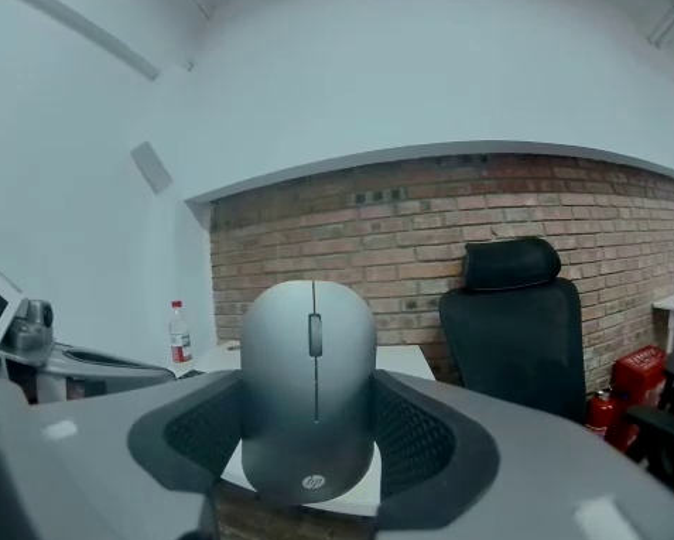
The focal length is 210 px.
Work out how far the mouse seen at (x=311, y=388) is from the camera's viewpoint. Report lengths in inches. No need to be exact.
3 in.
Please compute the straight-line distance between the surface at (x=362, y=345) and the mouse seen at (x=311, y=388). Report lengths in inches. No need to be exact.
1 in.
Camera distance of the surface at (x=352, y=454), in inches? No need to be exact.
3 in.
Distance from camera: which is greater, the surface at (x=110, y=267) or the surface at (x=163, y=164)?
The surface at (x=163, y=164).
What's the camera's distance to the surface at (x=166, y=250), in inches? No need to be exact.
29 in.
